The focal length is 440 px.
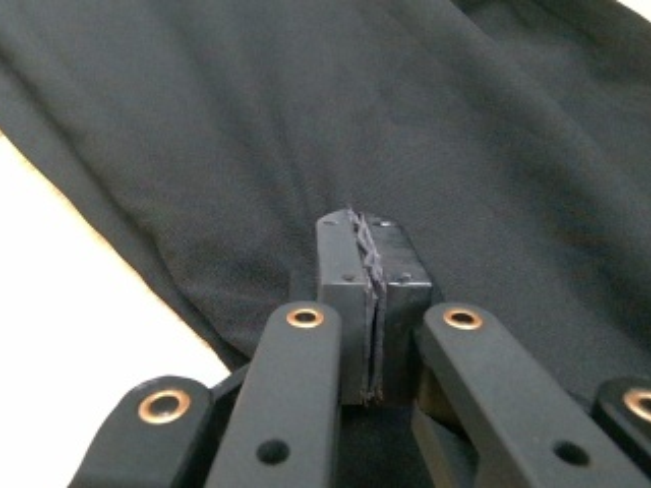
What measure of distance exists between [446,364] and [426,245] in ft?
0.305

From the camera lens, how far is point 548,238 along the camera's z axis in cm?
16.3

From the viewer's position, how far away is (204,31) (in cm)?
19.3

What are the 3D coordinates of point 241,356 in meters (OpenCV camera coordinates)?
(-0.024, 0.032, 0.124)

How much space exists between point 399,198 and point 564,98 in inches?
3.56

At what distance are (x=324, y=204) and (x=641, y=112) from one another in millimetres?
144

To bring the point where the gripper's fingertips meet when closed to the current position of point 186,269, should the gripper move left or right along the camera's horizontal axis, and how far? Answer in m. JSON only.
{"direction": "left", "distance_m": 0.048}

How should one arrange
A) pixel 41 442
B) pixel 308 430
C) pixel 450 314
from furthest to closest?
1. pixel 41 442
2. pixel 450 314
3. pixel 308 430

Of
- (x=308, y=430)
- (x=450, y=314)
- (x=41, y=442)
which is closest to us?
(x=308, y=430)

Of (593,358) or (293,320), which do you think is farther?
(593,358)

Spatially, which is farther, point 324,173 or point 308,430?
point 324,173

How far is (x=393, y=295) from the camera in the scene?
0.081m

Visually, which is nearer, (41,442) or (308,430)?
(308,430)

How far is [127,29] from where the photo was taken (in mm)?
191

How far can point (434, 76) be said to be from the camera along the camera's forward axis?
0.620 feet

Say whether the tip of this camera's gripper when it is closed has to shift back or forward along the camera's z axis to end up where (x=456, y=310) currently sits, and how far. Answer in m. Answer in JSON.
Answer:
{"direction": "back", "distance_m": 0.036}

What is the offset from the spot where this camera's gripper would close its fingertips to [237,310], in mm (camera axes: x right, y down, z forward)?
(-32, 17, 15)

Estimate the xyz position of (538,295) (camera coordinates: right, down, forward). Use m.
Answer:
(0.070, 0.017, 0.148)

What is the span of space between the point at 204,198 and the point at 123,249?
1.26 inches

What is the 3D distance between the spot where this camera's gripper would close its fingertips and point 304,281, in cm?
2.8

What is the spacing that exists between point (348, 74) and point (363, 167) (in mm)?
47

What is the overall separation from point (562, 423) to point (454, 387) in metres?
0.014

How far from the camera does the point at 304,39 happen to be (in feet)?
0.636

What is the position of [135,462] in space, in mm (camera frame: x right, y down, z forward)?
(-21, 24, 48)

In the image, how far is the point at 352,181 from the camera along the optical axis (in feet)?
0.541

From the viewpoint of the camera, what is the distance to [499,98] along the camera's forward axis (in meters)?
0.179

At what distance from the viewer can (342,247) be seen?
9.8 cm
